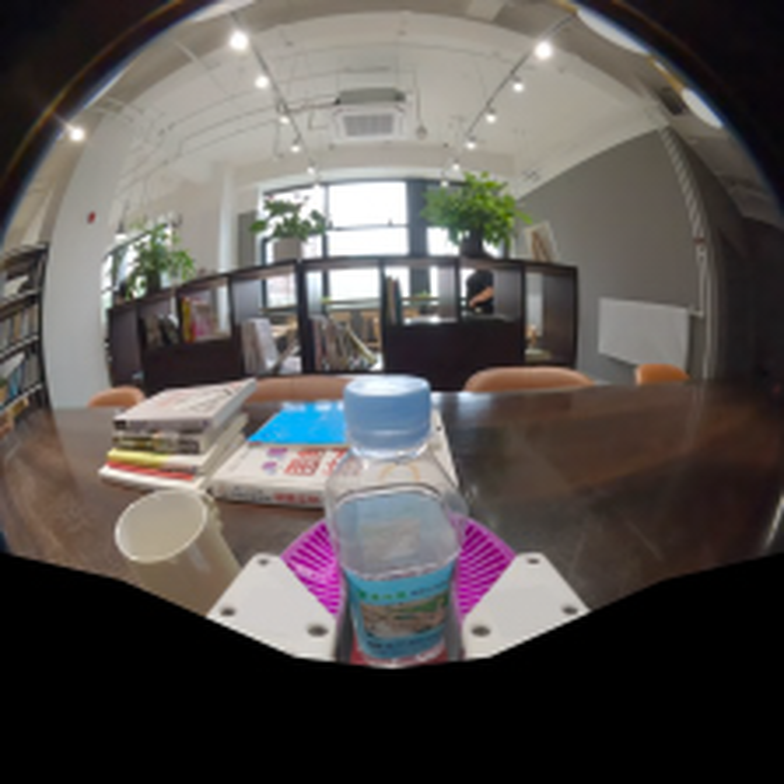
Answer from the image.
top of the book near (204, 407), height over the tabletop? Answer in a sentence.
Its top is 8.3 cm up.
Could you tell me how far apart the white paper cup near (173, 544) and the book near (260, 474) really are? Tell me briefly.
About 15.1 cm.
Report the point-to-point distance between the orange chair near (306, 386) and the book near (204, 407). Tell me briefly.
~32.8 cm
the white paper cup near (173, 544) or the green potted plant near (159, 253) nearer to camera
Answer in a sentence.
The nearer one is the white paper cup.
